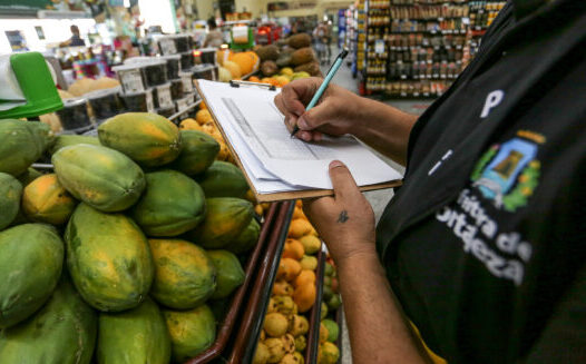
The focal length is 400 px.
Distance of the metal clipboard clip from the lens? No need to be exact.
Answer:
785 mm
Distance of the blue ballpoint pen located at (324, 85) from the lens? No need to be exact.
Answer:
569 mm
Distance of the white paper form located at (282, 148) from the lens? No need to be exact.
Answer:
519 mm
